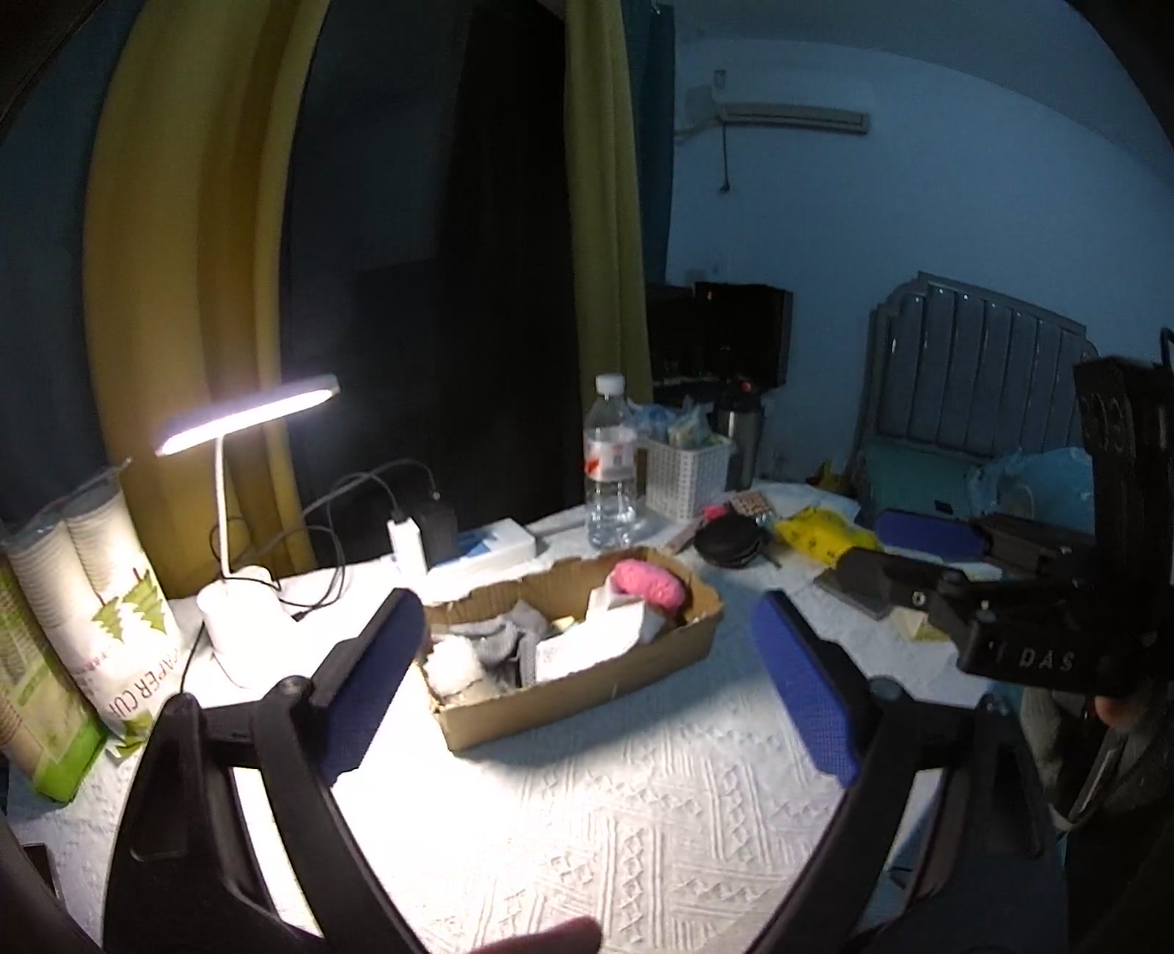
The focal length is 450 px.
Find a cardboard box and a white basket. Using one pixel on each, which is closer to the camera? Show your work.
Cardboard box: at (560, 591), depth ≈ 43.6 cm
White basket: at (687, 481), depth ≈ 62.0 cm
Compare the depths: 43.6 < 62.0
Closer to the camera: cardboard box
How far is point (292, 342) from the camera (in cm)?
65.7
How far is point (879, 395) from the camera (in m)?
1.827
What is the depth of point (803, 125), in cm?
155.1
